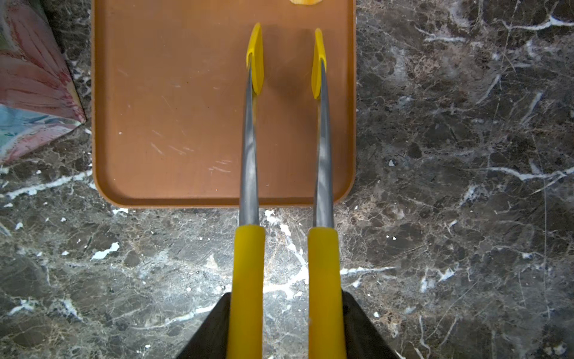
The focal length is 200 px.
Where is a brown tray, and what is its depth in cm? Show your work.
Location: (170, 74)
Edges: (92, 103), (355, 103)
Apparent size = 355 - 92 = 263 px
Real size ~ 27.7 cm
Distance = focal length * real size / apparent size = 200 * 27.7 / 263 = 21.1 cm
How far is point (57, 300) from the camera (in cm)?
21.5
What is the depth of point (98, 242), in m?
0.217
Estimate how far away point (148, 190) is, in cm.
21.6
